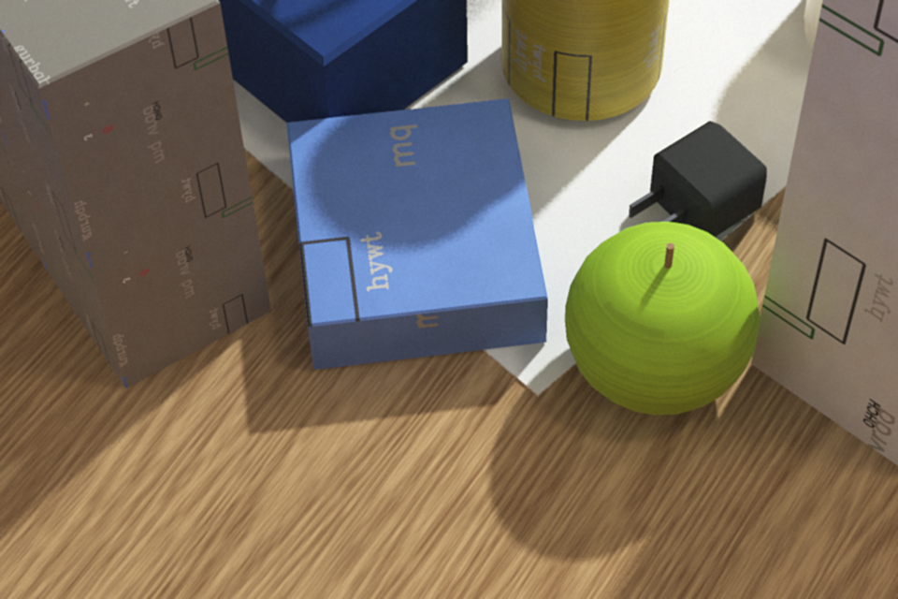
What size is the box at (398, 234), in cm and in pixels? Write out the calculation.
Actual size ≈ 8.0 cm
Endpoints: (300, 246), (532, 219)
Size in the image = √((532 - 300)² + (246 - 219)²) = 234 px
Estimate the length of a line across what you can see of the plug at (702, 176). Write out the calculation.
Actual size ≈ 4.1 cm
Endpoints: (652, 165), (765, 190)
Size in the image = √((765 - 652)² + (190 - 165)²) = 116 px
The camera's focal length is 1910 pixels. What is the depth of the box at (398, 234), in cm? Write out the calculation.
Distance from the camera = focal length × actual size / size in the image = 1910 × 8.0 / 234 = 65.3 cm
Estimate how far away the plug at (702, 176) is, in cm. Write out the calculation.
Distance from the camera = focal length × actual size / size in the image = 1910 × 4.1 / 116 = 67.5 cm
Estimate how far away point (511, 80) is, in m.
0.71
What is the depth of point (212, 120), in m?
0.58
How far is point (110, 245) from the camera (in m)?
0.59
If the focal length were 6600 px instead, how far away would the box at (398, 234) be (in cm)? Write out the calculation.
Distance from the camera = focal length × actual size / size in the image = 6600 × 8.0 / 234 = 225.6 cm
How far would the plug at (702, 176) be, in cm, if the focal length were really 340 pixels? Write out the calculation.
Distance from the camera = focal length × actual size / size in the image = 340 × 4.1 / 116 = 12.0 cm
